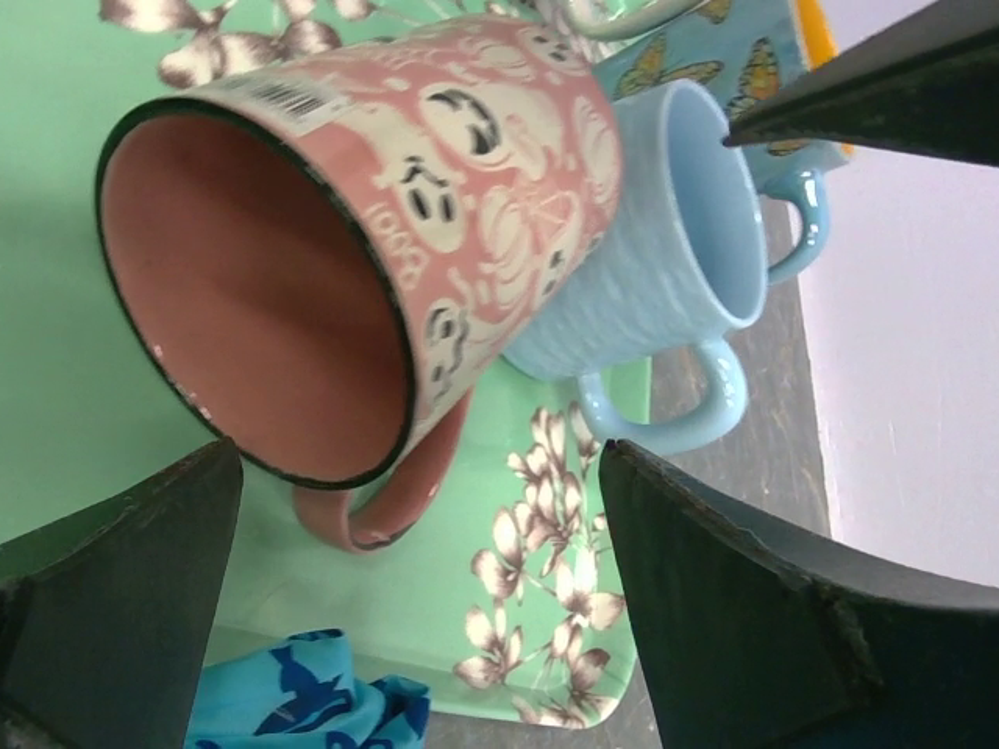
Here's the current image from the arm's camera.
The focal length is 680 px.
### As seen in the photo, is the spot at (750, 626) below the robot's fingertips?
yes

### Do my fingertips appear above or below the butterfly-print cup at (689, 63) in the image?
below

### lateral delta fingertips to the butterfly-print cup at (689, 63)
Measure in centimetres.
right 10.9

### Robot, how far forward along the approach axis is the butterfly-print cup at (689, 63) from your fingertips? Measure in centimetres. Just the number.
19.1

